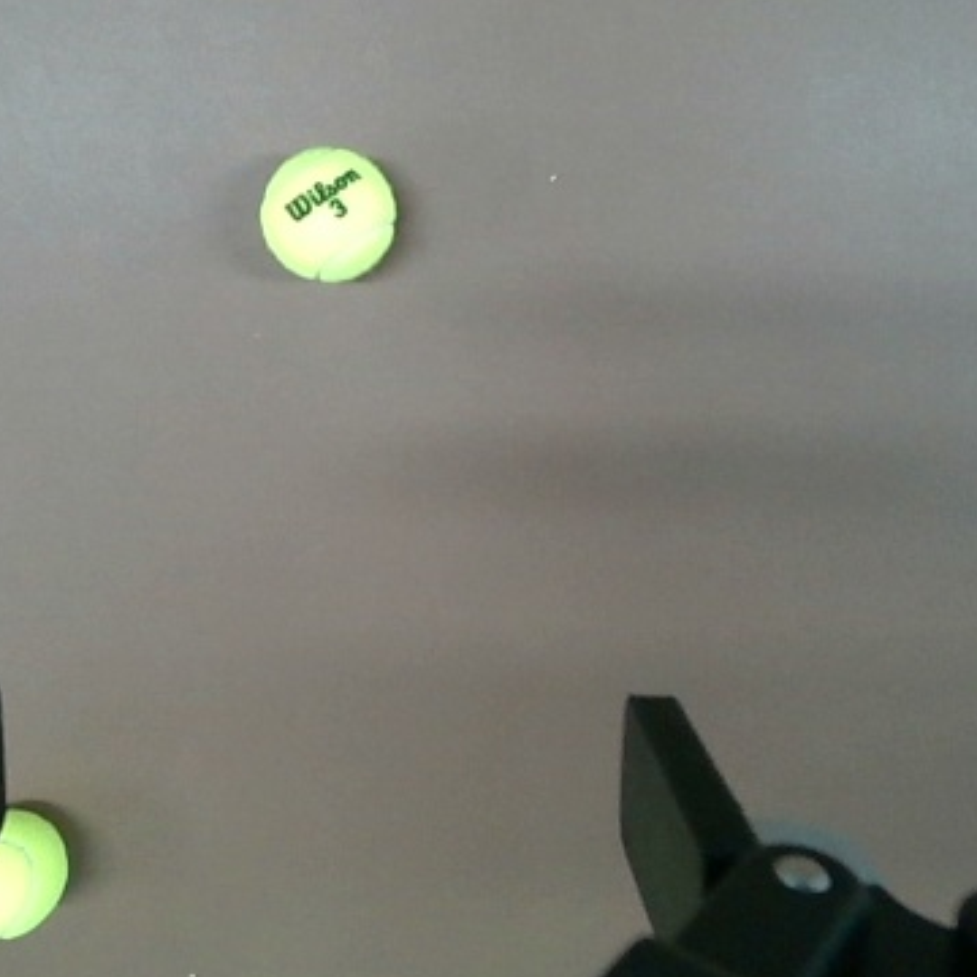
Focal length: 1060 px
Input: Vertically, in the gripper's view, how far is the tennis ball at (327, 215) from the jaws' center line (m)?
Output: Moving 0.100 metres up aligns it.
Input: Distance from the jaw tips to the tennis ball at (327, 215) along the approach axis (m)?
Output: That'd be 0.364 metres.
